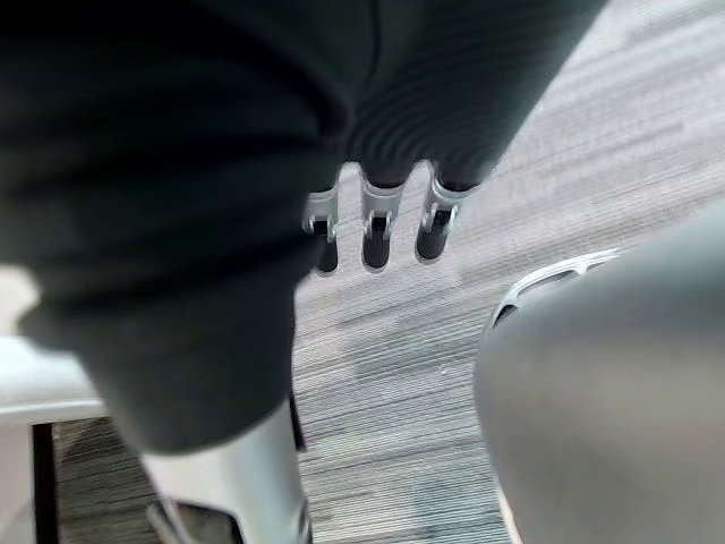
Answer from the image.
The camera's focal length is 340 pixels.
Distance of the spot at pixel <198, 130> from the lens? Measure in inches. Answer: Looks like 1.5 inches.
Give me the range from the camera to the spot at pixel <239, 289>. Measure in inches. Answer: That's 2.1 inches.
From the camera's viewpoint, is the spot at pixel <442, 506> closer in than the spot at pixel <614, 432>? Yes or no? Answer: No.
Between the spot at pixel <701, 370> and the spot at pixel <424, 363>, which is nearer the lens? Answer: The spot at pixel <701, 370>, by the look of it.
Using depth, how far is the spot at pixel <108, 223> from the spot at pixel <442, 506>? Measure in inches. Answer: Best guess: 24.0 inches.
How far away does the spot at pixel <108, 223> sit from the point where this was shot? Measure in inches. Answer: Depth: 1.6 inches.
